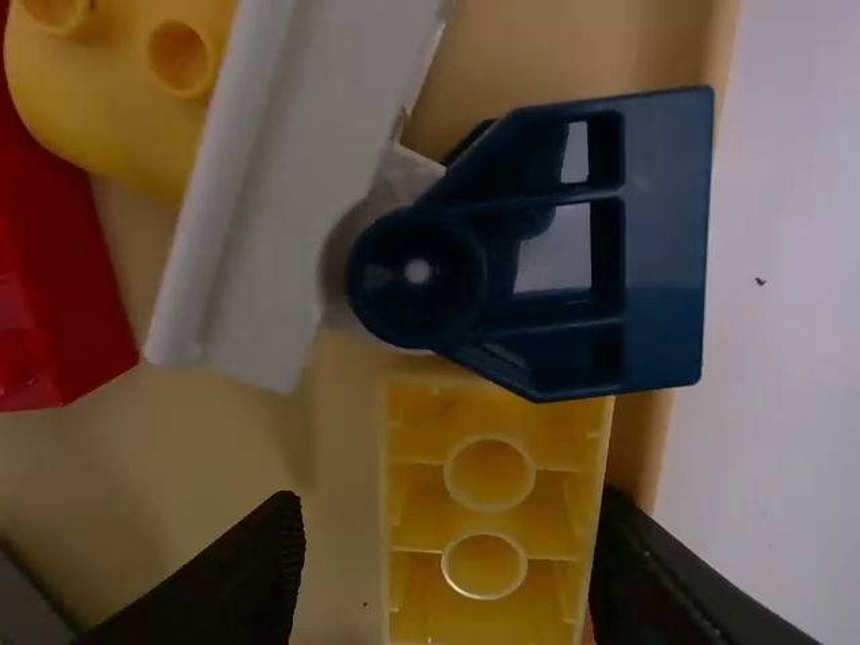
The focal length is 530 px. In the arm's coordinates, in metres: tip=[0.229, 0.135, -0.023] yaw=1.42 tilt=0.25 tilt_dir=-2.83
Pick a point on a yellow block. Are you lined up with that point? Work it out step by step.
Yellow block: at (491, 516)
Going straight down, the gripper lands at: (444, 517)
Offset right in the picture ≈ 0.008 m
Offset up in the picture ≈ 0.008 m
Picture right, in the arm's axes = (cos(yaw), sin(yaw)) = (cos(1.42), sin(1.42)) = (0.150, 0.989)
Picture up, in the arm's axes = (-sin(yaw), cos(yaw)) = (-0.989, 0.150)
Move = offset right * picture right + offset up * picture up = 0.008 * (0.150, 0.989) + 0.008 * (-0.989, 0.150) = (-0.007, 0.009) m
Target = tip + move = (0.229, 0.135) + (-0.007, 0.009) = (0.222, 0.144) m
Length of the move = sqrt((-0.007)^2 + 0.009^2) = 0.011 m
Lined up (within 0.02 m)? 0.011 < 0.02, so yes
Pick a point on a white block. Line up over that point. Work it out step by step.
White block: at (289, 176)
Going straight down, the gripper lands at: (444, 517)
Offset right in the picture ≈ -0.011 m
Offset up in the picture ≈ 0.058 m
Picture right, in the arm's axes = (cos(yaw), sin(yaw)) = (cos(1.42), sin(1.42)) = (0.150, 0.989)
Picture up, in the arm's axes = (-sin(yaw), cos(yaw)) = (-0.989, 0.150)
Move = offset right * picture right + offset up * picture up = -0.011 * (0.150, 0.989) + 0.058 * (-0.989, 0.150) = (-0.059, -0.002) m
Target = tip + move = (0.229, 0.135) + (-0.059, -0.002) = (0.170, 0.133) m
Length of the move = sqrt((-0.059)^2 + (-0.002)^2) = 0.059 m
Lined up to begin with (within 0.02 m)? 0.059 >= 0.02, so no
